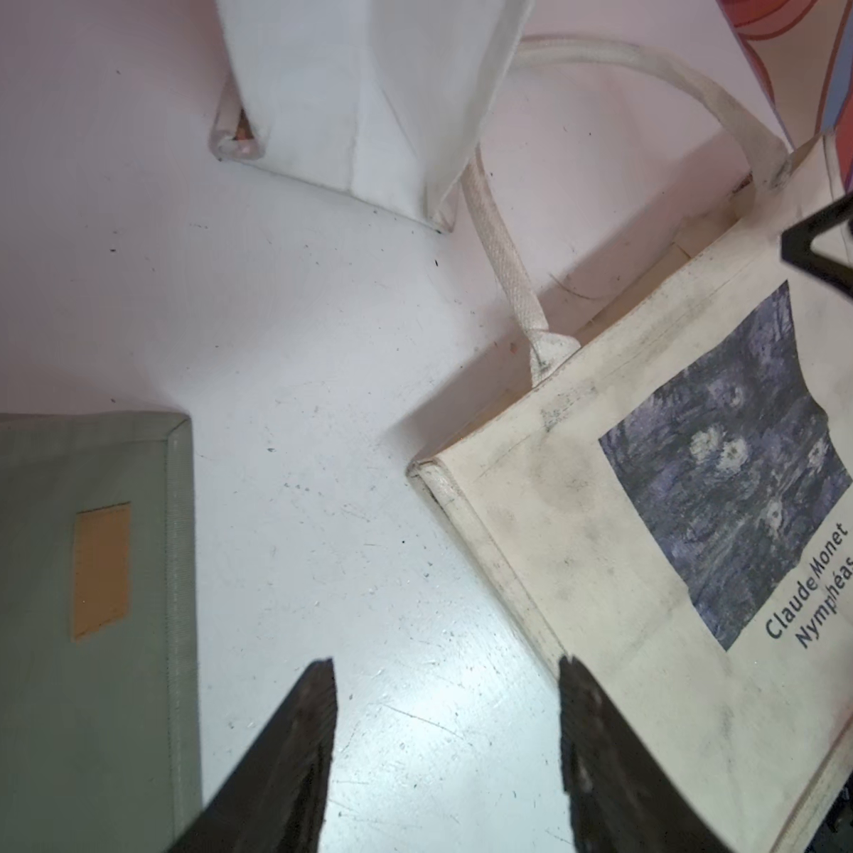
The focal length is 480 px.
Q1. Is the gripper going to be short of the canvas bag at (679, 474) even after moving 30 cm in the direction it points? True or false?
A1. false

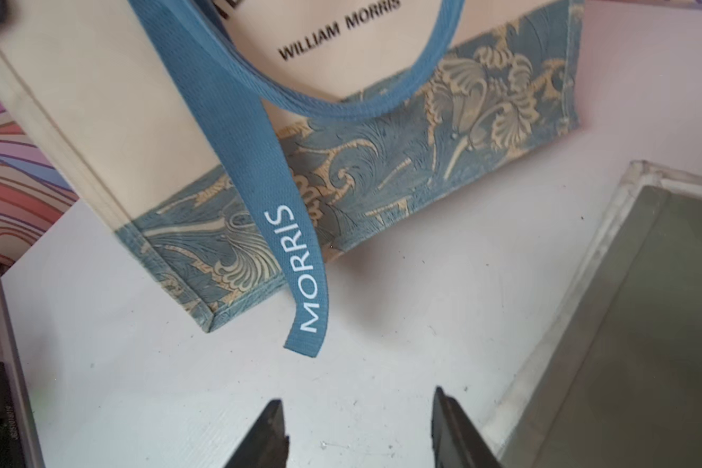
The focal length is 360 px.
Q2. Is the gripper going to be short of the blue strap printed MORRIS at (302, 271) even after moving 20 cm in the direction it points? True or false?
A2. false

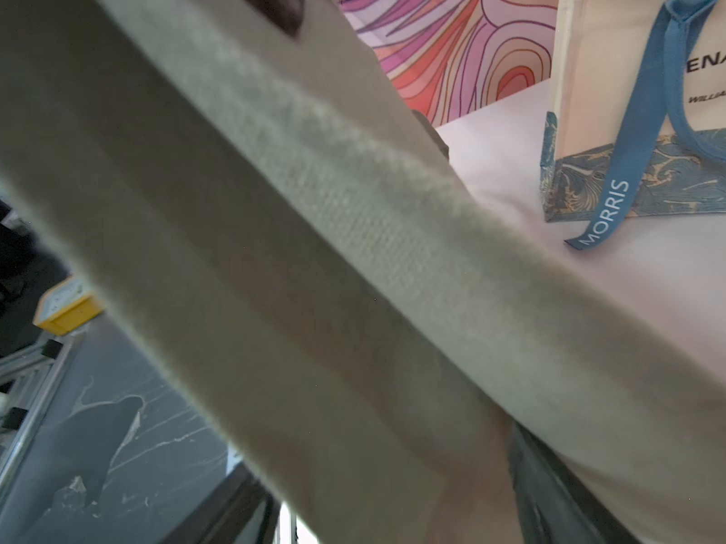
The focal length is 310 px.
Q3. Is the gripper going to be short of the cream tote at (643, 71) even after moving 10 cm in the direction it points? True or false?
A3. true

